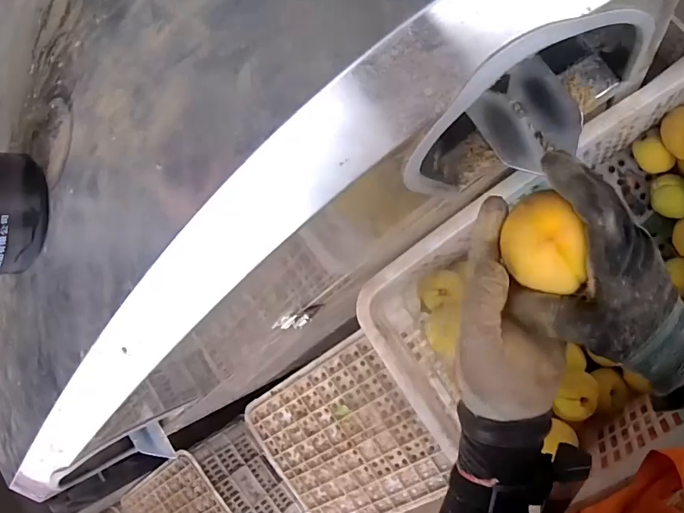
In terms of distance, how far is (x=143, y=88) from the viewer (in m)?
0.286

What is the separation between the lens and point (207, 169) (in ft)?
0.839

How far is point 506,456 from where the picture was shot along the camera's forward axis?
0.304m

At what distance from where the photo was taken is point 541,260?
0.274 m

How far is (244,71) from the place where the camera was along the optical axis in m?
0.246

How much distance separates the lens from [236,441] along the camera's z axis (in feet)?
3.986

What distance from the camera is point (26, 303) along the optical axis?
14.60 inches

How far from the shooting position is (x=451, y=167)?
0.420 meters

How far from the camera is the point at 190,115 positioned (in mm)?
265
